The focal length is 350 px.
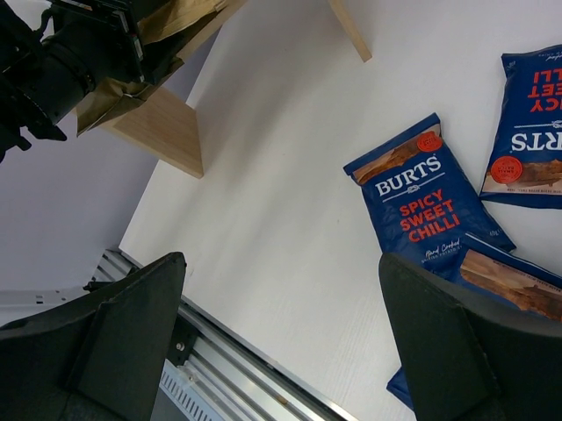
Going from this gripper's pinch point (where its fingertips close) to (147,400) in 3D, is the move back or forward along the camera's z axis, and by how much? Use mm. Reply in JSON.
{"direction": "back", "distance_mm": 41}

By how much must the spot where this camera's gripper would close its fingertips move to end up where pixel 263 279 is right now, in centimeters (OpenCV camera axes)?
(-3.0, 8.1, 38.3)

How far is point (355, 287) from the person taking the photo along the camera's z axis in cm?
44.3

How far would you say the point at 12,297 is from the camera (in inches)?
17.66

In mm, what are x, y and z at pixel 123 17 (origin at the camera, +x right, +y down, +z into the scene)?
(-162, -198, 341)

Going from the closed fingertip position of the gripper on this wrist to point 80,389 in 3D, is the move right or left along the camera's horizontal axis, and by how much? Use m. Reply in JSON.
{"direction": "left", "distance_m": 0.042}

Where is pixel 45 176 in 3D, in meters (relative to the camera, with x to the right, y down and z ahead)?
(-0.490, -0.077, 0.696)

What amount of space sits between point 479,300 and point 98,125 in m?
0.585

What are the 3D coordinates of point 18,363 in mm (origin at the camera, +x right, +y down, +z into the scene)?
(-44, 25, 57)

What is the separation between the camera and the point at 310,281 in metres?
0.483

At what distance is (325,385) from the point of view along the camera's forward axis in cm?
42.4

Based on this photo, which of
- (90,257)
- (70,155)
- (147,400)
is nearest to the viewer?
(147,400)

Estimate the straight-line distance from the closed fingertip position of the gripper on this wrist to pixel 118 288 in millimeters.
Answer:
68

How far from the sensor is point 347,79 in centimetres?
56.5

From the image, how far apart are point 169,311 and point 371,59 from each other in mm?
540

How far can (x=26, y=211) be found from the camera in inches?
27.14

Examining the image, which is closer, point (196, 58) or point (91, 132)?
point (91, 132)

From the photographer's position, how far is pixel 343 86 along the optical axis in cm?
56.5

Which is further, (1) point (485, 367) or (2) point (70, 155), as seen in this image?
(2) point (70, 155)

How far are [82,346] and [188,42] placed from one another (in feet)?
1.504

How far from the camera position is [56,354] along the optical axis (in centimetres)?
6.6

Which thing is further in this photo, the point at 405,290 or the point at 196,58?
the point at 196,58

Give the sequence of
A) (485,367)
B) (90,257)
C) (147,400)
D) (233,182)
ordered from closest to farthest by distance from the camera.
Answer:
(485,367) < (147,400) < (233,182) < (90,257)

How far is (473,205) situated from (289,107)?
369mm

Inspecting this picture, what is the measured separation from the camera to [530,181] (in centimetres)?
35.0

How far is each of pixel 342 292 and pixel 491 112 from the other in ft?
0.946

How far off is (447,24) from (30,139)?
76.1 centimetres
